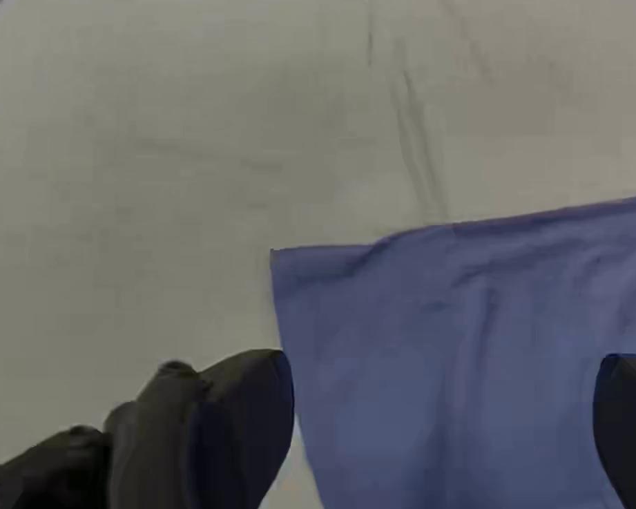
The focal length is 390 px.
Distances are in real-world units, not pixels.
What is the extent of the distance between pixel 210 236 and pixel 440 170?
8.41 inches

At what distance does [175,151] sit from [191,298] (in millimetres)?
150

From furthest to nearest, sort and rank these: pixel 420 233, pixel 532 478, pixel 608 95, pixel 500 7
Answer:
pixel 500 7, pixel 608 95, pixel 420 233, pixel 532 478

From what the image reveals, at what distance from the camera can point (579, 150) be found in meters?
0.343

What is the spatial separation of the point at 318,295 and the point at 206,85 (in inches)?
10.59

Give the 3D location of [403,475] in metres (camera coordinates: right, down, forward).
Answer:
(0.047, 0.153, 0.243)

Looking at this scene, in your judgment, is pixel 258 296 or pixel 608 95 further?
pixel 608 95

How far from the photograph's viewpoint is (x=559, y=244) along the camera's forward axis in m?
0.300

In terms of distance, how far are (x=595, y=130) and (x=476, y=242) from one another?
0.228 m

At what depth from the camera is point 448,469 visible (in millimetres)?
240

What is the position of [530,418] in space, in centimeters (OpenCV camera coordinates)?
(14.4, 12.8, 24.6)

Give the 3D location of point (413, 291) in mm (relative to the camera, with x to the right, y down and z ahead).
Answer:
(72, 29, 297)

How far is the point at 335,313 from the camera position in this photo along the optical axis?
0.296m

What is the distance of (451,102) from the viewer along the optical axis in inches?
14.95

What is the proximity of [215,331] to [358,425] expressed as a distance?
0.401 ft

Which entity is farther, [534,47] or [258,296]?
[534,47]

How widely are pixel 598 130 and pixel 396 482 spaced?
420 millimetres

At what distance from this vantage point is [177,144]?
375mm

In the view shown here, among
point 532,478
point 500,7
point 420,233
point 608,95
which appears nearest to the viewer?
point 532,478

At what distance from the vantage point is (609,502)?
206 mm

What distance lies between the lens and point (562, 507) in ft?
0.700

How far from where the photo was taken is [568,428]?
0.781 feet

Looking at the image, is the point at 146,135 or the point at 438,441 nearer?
the point at 438,441
